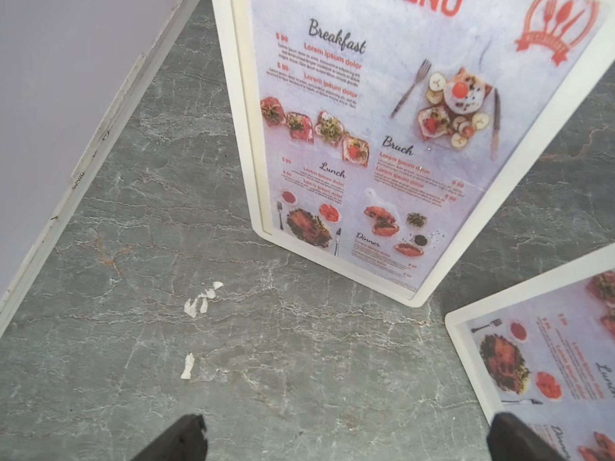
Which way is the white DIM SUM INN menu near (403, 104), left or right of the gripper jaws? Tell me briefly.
Should be right.
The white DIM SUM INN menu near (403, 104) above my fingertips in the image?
Yes.
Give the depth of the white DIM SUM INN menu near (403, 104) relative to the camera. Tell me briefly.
Roughly 14.3cm.
